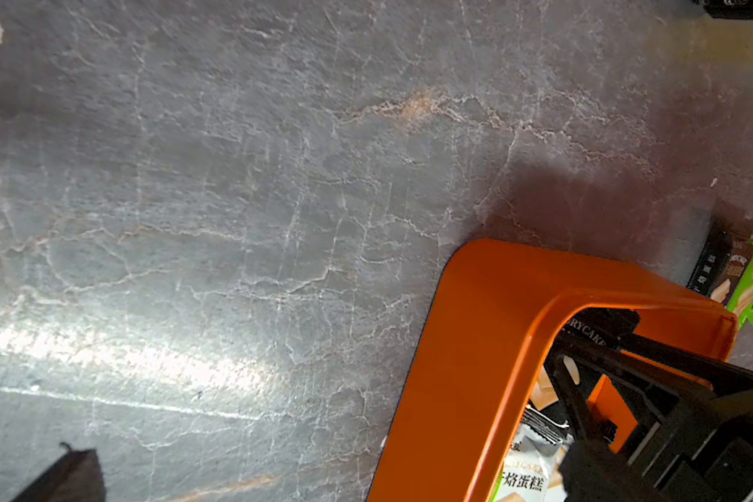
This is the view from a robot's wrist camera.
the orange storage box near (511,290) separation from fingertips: 136 mm
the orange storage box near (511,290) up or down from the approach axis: down
